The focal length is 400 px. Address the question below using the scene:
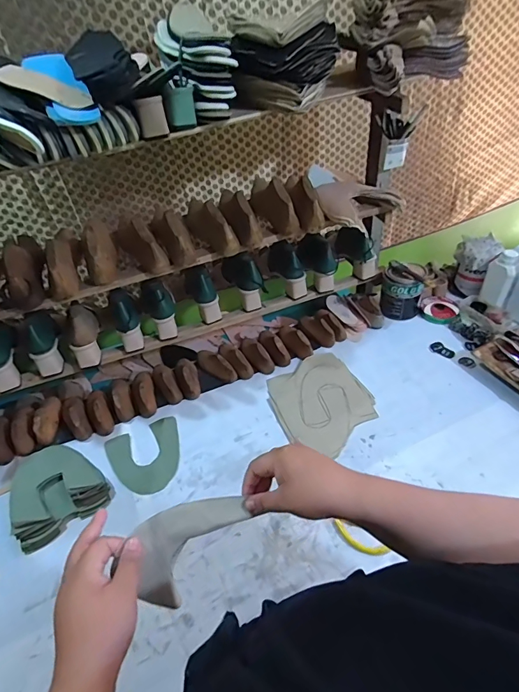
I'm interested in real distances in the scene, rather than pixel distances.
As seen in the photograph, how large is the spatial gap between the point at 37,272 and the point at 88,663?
72.7 cm

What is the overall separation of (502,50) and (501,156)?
35.8 cm

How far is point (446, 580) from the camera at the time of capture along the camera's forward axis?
0.263m

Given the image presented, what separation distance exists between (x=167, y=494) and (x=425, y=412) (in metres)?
0.584

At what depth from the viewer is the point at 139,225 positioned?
81.5 cm

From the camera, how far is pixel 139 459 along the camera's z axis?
85.4 centimetres

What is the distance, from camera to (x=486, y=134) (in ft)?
4.509

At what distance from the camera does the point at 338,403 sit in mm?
909

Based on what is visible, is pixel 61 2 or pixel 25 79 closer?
pixel 25 79

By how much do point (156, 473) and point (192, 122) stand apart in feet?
2.235

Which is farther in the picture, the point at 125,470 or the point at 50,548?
the point at 125,470

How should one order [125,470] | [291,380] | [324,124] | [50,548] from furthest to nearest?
1. [324,124]
2. [291,380]
3. [125,470]
4. [50,548]

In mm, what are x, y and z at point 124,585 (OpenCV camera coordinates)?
(-131, 232, 383)

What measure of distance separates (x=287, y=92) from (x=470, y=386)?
0.730 m

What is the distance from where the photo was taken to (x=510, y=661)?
0.653 feet

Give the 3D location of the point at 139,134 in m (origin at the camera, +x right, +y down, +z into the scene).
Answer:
(-0.200, -0.352, 0.662)

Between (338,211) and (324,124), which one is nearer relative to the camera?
(338,211)

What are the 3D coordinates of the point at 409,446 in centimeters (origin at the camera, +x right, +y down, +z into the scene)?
(31.3, 21.0, 82.6)

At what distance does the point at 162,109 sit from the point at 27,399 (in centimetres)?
82.2

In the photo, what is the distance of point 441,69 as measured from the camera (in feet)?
2.529

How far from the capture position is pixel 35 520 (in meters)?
0.742

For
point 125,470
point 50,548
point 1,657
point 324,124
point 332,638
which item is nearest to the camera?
point 332,638

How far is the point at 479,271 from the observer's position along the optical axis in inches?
42.09
